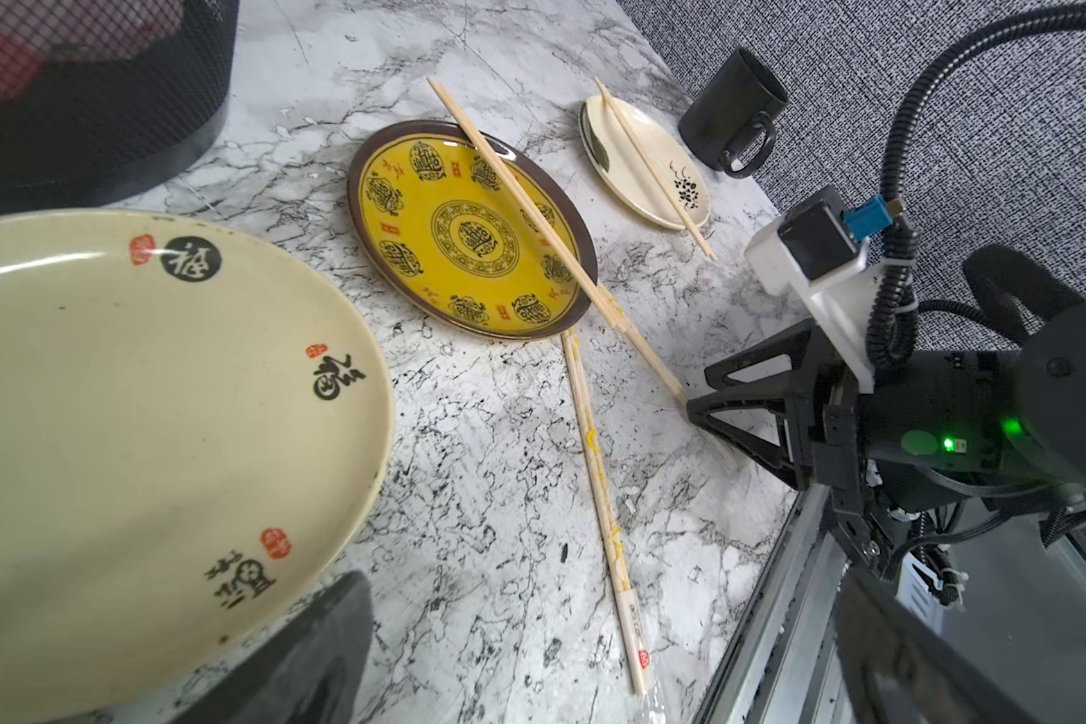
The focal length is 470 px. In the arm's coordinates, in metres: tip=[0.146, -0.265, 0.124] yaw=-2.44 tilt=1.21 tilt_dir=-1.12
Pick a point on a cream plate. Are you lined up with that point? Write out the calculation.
Cream plate: at (156, 403)
Going straight down, the gripper lands at: (422, 648)
Error right in the picture ≈ -0.106 m
Error up in the picture ≈ 0.061 m
Picture right, in the arm's axes = (cos(yaw), sin(yaw)) = (cos(-2.44), sin(-2.44)) = (-0.764, -0.645)
Picture up, in the arm's axes = (-sin(yaw), cos(yaw)) = (0.645, -0.764)
Move = error right × picture right + error up × picture up = -0.106 × (-0.764, -0.645) + 0.061 × (0.645, -0.764) = (0.120, 0.022) m
Goal = tip + move = (0.146, -0.265) + (0.120, 0.022) = (0.266, -0.243) m
Length of the move = √(0.120² + 0.022²) = 0.122 m
Lined up (within 0.02 m)? 0.122 ≥ 0.02, so no
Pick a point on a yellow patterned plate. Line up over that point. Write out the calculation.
Yellow patterned plate: at (452, 242)
Going straight down, the gripper lands at: (422, 648)
Error right in the picture ≈ -0.027 m (as if seen from straight overhead; perspective puts the point's pixel right of the landing spot)
Error up in the picture ≈ 0.181 m
Picture right, in the arm's axes = (cos(yaw), sin(yaw)) = (cos(-2.44), sin(-2.44)) = (-0.764, -0.645)
Picture up, in the arm's axes = (-sin(yaw), cos(yaw)) = (0.645, -0.764)
Move = error right × picture right + error up × picture up = -0.027 × (-0.764, -0.645) + 0.181 × (0.645, -0.764) = (0.137, -0.121) m
Goal = tip + move = (0.146, -0.265) + (0.137, -0.121) = (0.283, -0.386) m
Length of the move = √(0.137² + (-0.121)²) = 0.183 m
Already lined up (within 0.02 m)? 0.183 ≥ 0.02, so no
